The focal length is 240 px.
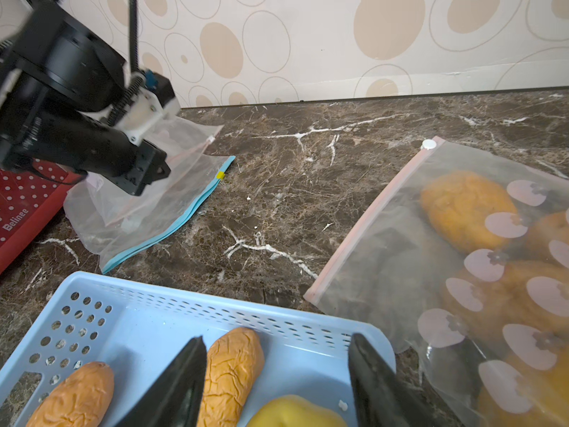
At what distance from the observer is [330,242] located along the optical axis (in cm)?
30.1

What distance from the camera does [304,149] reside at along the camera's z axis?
0.411m

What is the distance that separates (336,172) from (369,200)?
0.068 metres

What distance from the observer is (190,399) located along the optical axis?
0.083 meters

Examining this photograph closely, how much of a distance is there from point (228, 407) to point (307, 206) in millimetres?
230

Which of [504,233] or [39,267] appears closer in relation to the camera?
[504,233]

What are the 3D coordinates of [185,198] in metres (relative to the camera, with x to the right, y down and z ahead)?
(-0.174, -0.026, 0.412)

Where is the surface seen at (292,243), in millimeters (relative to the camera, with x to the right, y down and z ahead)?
(10, 37, 312)

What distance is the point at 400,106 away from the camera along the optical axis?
1.347 feet

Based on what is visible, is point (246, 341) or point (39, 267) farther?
point (39, 267)

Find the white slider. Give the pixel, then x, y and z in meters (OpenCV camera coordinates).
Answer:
[427, 144], at (0.180, -0.081, 0.307)

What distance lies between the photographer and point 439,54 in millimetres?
399

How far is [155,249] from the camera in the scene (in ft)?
1.210

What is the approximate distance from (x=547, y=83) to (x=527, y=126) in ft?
0.403

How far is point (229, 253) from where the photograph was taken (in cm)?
32.8

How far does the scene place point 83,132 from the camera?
0.764 ft

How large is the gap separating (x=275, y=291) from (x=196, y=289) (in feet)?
0.361

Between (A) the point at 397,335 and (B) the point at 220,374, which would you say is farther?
(A) the point at 397,335
